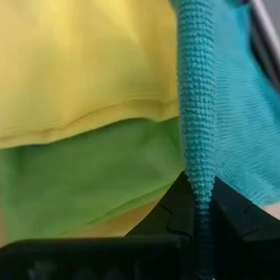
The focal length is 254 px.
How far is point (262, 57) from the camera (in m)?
0.268
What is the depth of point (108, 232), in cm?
20.6
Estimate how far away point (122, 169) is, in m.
0.217
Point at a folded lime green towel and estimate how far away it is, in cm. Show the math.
Position in the image: (86, 179)
Edges: (82, 134), (102, 222)
Size in pixels = sqrt((102 - 82)**2 + (222 - 134)**2) = 90 px
Real size ~ 7.8 cm
Depth = focal length * real size / size in pixels = 254 * 7.8 / 90 = 22.0 cm
